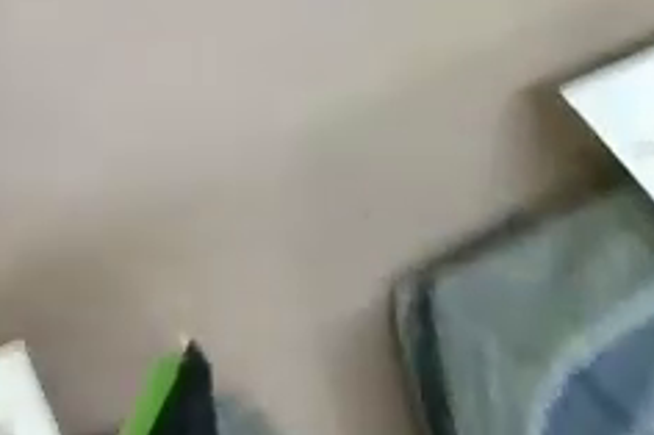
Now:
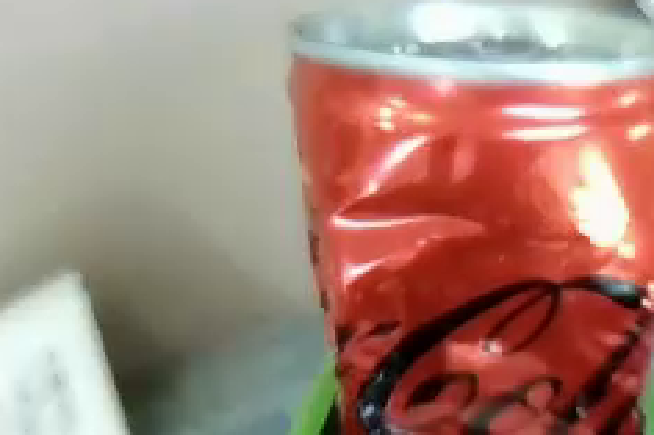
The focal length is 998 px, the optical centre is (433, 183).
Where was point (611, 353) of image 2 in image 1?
moved
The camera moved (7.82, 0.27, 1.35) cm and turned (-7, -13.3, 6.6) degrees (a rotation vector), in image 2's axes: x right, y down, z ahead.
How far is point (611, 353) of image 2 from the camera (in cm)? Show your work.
Same point in image 1: it moved, so can't triangulate
Estimated depth ≈ 12.2 cm
